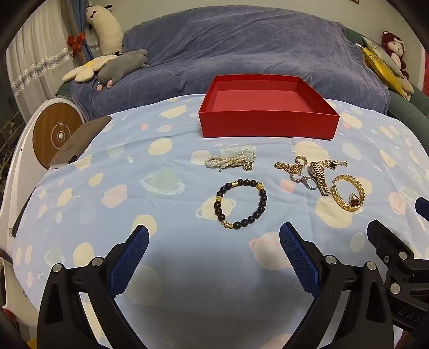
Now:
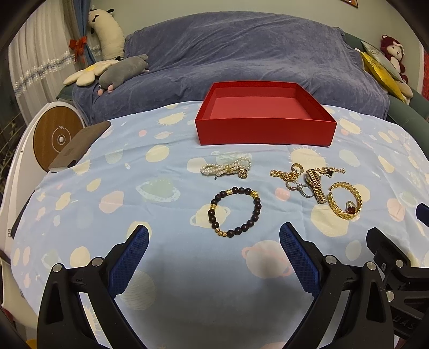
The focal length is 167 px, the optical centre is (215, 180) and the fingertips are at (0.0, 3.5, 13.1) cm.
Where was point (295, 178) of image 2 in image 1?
[300, 171]
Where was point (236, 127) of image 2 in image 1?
[241, 119]
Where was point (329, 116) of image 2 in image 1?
[332, 110]
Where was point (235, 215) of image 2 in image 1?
[241, 206]
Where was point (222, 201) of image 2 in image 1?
[228, 193]
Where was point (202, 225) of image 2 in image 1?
[209, 217]
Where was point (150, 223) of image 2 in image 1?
[155, 216]
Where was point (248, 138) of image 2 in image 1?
[252, 131]
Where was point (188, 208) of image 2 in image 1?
[193, 201]
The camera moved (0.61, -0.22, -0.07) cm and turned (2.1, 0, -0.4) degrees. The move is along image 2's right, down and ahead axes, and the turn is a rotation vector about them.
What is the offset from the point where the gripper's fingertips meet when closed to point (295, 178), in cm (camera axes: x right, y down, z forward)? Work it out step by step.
Same point in image 1: (300, 171)
Lens distortion: small
Corrected for the turn = (300, 171) rotated by (-2.1, 0, 0.4) degrees = (300, 178)
Shift in x = 300 - 295 = 5 px, too small to triangulate
Depth: about 20.9 cm
Right of the camera: about 11.0 cm
Down from the camera: about -0.2 cm
From the fingertips = (right, down, depth) - fingertips = (11.0, -0.2, 20.9) - (0.0, 3.5, 13.1) = (11.0, -3.7, 7.8) cm
If I closed now, would that point be between the fingertips? no
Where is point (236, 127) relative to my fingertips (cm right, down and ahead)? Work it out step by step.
Same point in image 1: (241, 119)
Lens distortion: small
Corrected for the turn = (241, 119) rotated by (-2.1, 0, 0.4) degrees = (241, 126)
Shift in x = 241 - 236 = 5 px, too small to triangulate
Depth: about 24.9 cm
Right of the camera: about 3.3 cm
Down from the camera: about -8.3 cm
From the fingertips = (right, down, depth) - fingertips = (3.3, -8.3, 24.9) - (0.0, 3.5, 13.1) = (3.3, -11.8, 11.8) cm
If I closed now, would that point be between the fingertips? no
